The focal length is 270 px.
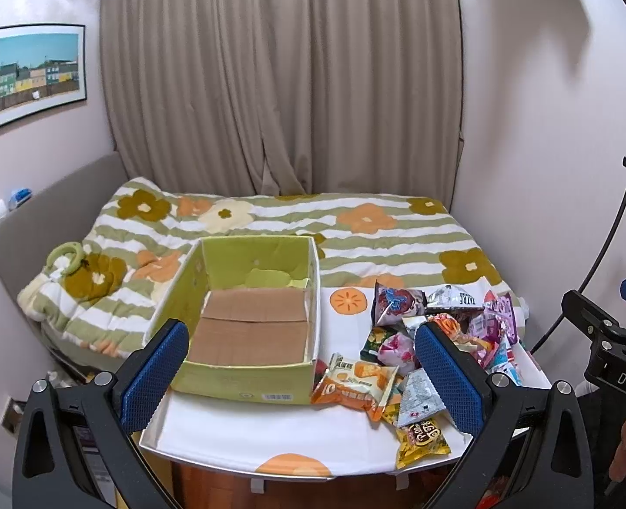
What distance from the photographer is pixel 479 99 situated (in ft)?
3.59

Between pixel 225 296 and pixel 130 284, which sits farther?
pixel 130 284

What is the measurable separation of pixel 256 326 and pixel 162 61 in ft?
5.38

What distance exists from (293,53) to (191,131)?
0.76 metres

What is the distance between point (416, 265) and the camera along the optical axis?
1.04 meters

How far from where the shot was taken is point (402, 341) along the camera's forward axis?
1.465ft

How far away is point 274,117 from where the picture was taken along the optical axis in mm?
1321

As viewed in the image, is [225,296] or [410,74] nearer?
[225,296]

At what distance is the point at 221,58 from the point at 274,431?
5.345 ft

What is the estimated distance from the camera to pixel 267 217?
1.40 metres

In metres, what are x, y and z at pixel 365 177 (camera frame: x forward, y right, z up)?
(1.581, 0.324, 0.469)

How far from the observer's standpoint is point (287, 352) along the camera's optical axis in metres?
0.47

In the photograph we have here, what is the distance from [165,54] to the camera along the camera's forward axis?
1.07 metres

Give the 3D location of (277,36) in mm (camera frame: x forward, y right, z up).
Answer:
(1113, -182, 1208)

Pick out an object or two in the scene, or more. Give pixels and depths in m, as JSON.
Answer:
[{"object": "open green cardboard box", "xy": [242, 385], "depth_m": 0.352}, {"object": "small white table", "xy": [259, 433], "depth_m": 0.342}, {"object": "flowered green-striped quilt", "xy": [347, 241], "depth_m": 1.214}]

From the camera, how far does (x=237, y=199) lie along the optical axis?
152.1cm

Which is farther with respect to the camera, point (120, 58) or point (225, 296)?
point (120, 58)
